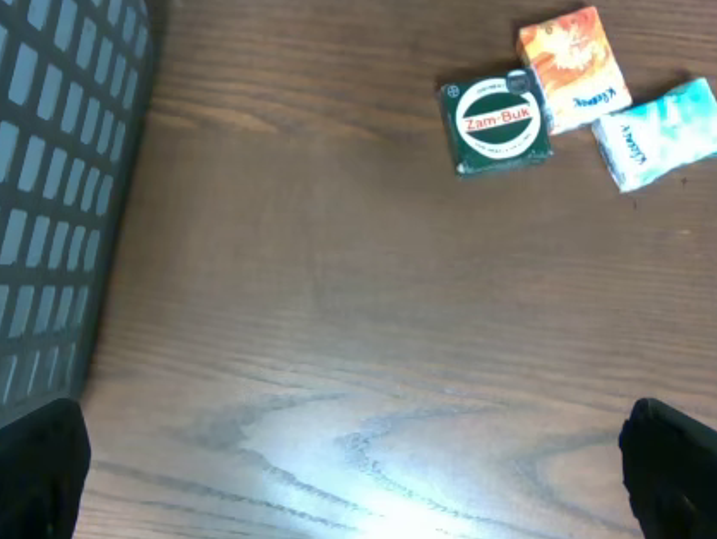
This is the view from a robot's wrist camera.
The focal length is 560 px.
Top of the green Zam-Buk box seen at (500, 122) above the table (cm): 2.6
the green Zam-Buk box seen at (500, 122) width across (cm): 6.3
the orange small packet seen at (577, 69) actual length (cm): 7.1
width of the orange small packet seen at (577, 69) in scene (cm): 4.9
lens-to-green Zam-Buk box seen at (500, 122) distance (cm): 37.1
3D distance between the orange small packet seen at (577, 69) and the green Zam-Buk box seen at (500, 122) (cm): 6.2
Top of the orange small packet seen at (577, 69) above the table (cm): 3.0
